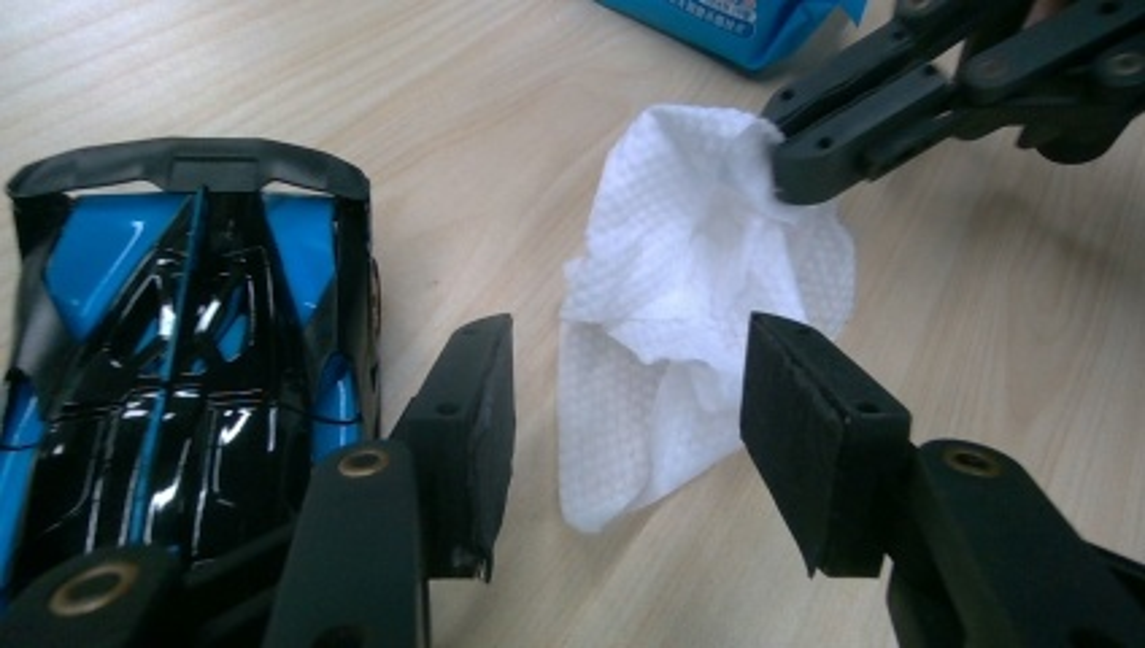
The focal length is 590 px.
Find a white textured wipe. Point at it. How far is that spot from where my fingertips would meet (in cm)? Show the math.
Where the fingertips would meet: at (622, 363), depth ≈ 11.4 cm
White textured wipe: at (706, 252), depth ≈ 13.9 cm
Forward = object depth - fingertip depth = 13.9 - 11.4 = 2.5 cm
Right of the fingertips ≈ 2.2 cm
Down from the fingertips ≈ -2.5 cm
Straight-line distance = sqrt(forward^2 + right^2 + down^2) = sqrt(2.5^2 + 2.2^2 + (-2.5)^2) = 4.2 cm
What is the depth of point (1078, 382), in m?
0.195
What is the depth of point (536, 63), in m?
0.212
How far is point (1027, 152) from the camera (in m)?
0.252
